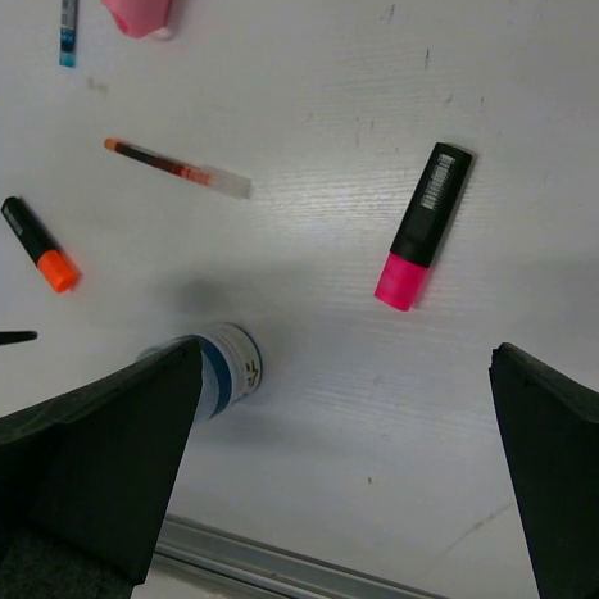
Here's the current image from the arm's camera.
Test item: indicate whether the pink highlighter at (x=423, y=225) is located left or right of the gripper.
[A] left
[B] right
B
